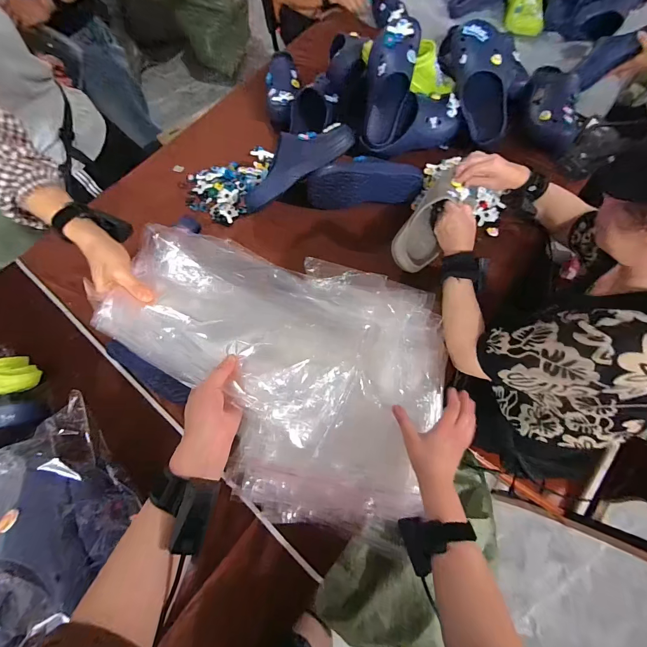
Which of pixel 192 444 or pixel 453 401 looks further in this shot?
pixel 453 401

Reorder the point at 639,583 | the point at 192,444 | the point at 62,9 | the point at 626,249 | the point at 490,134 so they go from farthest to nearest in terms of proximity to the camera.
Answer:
1. the point at 639,583
2. the point at 62,9
3. the point at 490,134
4. the point at 626,249
5. the point at 192,444

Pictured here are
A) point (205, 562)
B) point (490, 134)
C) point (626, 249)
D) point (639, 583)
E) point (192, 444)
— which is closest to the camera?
point (192, 444)

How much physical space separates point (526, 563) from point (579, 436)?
99.2cm

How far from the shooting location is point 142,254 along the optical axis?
20.60 inches

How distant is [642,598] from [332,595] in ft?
4.425

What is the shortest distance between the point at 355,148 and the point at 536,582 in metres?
1.682

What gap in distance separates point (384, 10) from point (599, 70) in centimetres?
80.7

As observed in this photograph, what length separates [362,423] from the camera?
598 millimetres

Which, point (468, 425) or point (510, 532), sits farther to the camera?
point (510, 532)

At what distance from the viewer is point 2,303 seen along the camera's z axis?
0.752 metres

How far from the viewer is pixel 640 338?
0.422 meters

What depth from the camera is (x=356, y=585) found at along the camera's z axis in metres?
0.732

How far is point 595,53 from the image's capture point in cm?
104.1

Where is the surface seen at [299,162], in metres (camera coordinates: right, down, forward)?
(-0.058, -0.392, 0.801)

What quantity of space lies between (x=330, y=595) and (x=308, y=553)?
27.5 cm

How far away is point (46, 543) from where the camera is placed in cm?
47.2

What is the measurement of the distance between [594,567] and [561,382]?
1.306 meters

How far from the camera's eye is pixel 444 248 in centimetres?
71.7

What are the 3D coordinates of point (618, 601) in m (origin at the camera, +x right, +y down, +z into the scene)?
(1.107, 1.043, 1.228)

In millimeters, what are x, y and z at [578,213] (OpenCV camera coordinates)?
(582, -251, 748)

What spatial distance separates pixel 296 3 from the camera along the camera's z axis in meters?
1.404

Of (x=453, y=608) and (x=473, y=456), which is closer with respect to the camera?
(x=453, y=608)
